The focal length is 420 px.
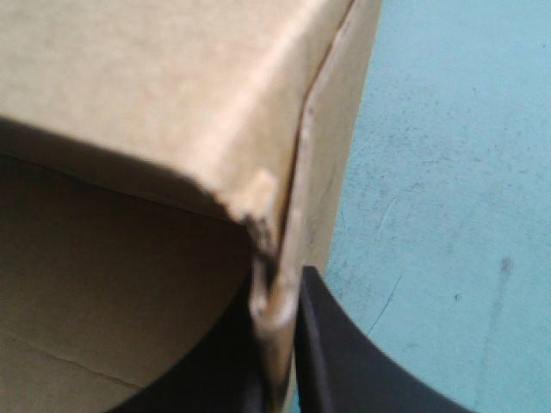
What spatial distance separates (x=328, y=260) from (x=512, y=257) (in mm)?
109

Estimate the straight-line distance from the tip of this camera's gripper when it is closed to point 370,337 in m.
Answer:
0.125

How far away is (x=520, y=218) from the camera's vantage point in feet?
0.877

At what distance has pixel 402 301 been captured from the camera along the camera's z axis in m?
0.238

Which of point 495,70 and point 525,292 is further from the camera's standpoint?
point 495,70

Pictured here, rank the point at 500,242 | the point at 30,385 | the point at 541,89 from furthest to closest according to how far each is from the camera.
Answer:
the point at 541,89, the point at 500,242, the point at 30,385

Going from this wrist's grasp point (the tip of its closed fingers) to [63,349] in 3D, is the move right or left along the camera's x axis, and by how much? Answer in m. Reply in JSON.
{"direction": "left", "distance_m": 0.107}

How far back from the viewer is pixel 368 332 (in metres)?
0.228

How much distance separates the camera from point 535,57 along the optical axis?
0.350 meters

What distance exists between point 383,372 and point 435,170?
23.8 cm

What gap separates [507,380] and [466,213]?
0.317 ft

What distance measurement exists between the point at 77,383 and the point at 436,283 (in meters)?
0.196

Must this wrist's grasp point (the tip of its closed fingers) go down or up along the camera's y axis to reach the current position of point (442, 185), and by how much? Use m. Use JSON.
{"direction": "up", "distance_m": 0.033}

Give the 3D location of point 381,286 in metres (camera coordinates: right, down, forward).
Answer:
(0.061, 0.057, 0.242)

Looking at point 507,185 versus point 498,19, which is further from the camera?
point 498,19

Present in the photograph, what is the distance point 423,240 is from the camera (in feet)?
0.847

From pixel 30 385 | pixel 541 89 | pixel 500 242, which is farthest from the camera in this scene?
pixel 541 89

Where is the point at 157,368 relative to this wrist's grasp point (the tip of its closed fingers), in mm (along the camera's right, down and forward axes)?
(-59, 58, 89)

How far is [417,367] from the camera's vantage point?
21.9 centimetres

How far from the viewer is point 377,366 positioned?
0.238 ft

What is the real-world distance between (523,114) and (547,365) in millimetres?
179

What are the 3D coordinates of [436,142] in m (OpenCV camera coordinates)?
(0.113, -0.031, 0.300)

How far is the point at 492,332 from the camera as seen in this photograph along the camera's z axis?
22.9 centimetres

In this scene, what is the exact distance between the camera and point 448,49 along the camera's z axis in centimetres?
35.4

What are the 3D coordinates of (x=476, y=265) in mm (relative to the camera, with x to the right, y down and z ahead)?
(118, 46, 250)

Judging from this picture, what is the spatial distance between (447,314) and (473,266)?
0.035 m

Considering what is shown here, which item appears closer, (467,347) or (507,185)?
(467,347)
